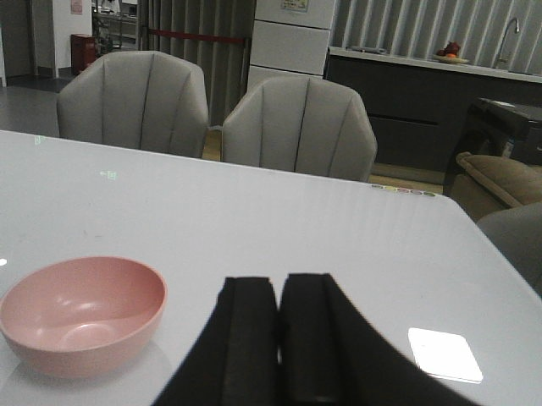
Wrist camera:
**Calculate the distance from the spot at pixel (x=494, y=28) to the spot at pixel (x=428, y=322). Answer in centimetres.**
302.9 cm

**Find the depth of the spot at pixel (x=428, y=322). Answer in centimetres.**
48.7 cm

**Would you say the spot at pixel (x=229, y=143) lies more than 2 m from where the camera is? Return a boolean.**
False

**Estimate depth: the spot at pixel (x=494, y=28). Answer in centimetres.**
287.4 cm

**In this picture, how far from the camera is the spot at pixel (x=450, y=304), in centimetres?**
52.7 cm

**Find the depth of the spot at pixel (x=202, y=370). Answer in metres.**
0.075 m

